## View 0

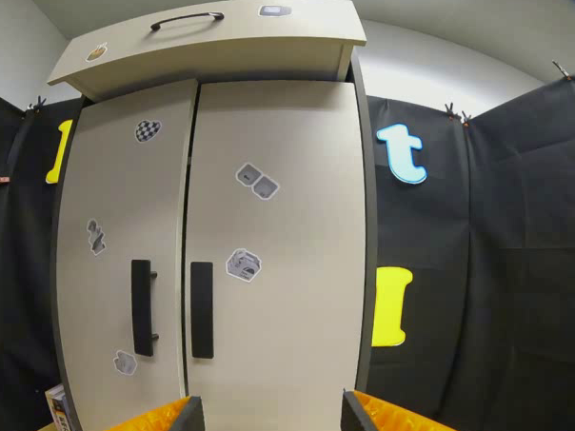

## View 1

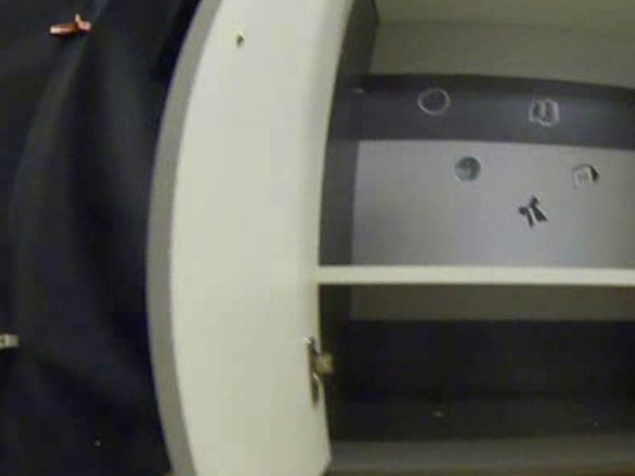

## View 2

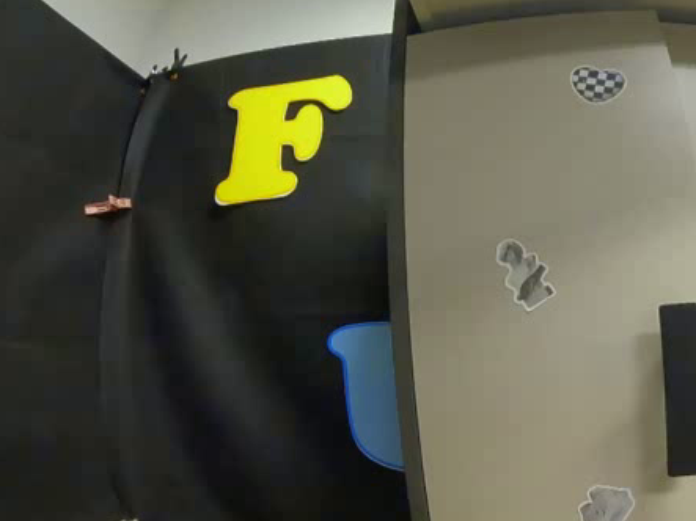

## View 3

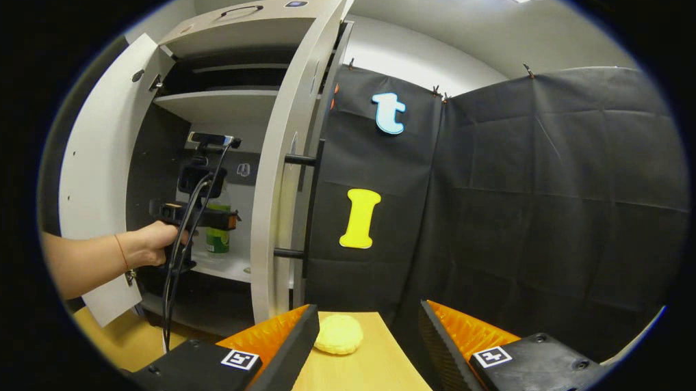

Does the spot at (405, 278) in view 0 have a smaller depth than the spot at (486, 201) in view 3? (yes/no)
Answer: no
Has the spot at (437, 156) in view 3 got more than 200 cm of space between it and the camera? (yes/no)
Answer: no
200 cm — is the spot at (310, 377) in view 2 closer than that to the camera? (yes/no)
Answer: yes
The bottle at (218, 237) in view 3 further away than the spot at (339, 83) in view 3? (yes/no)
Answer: no
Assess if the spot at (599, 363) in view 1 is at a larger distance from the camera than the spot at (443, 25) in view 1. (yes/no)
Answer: no
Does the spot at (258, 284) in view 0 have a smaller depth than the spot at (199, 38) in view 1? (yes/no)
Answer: no
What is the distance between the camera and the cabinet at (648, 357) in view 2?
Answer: about 33.2 cm
